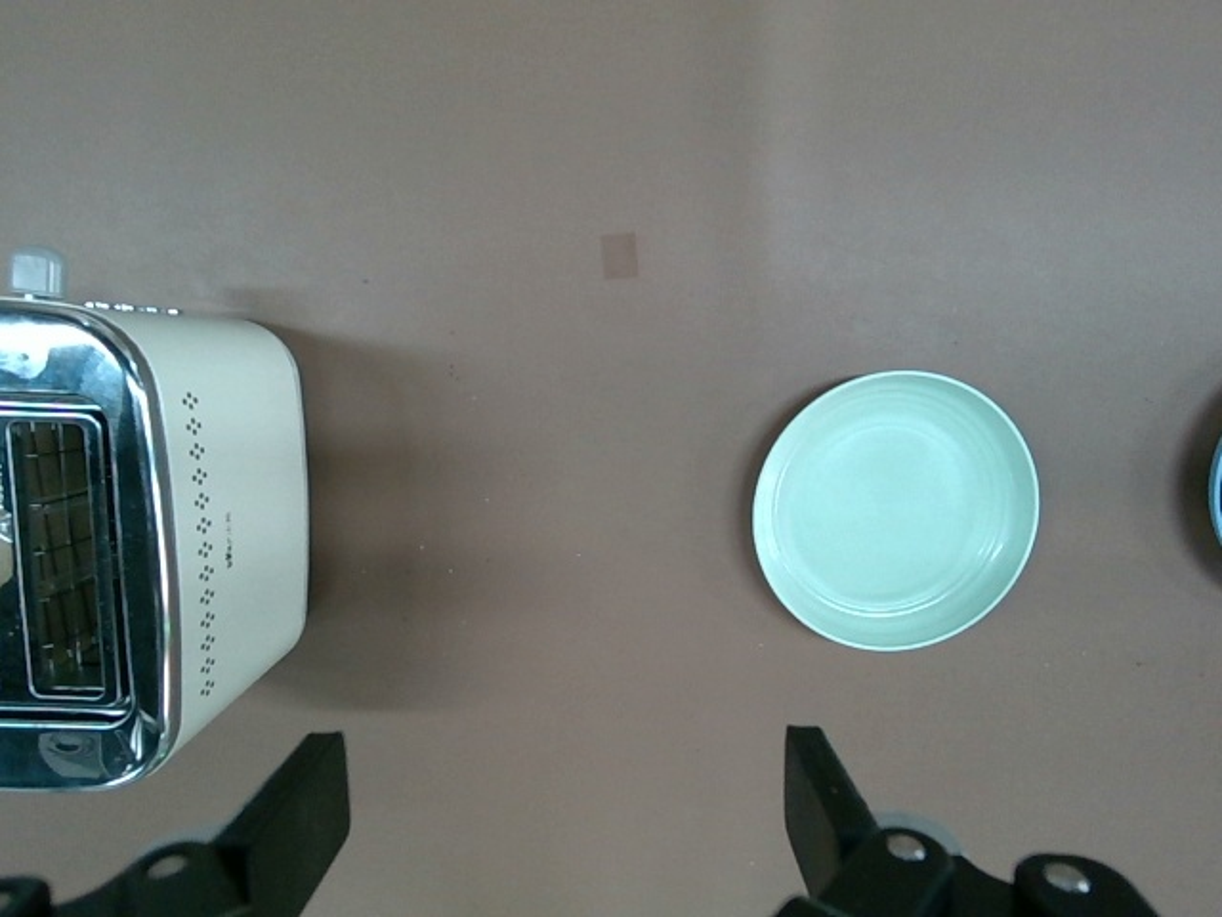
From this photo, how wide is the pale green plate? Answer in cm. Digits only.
20.0

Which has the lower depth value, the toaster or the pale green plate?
toaster

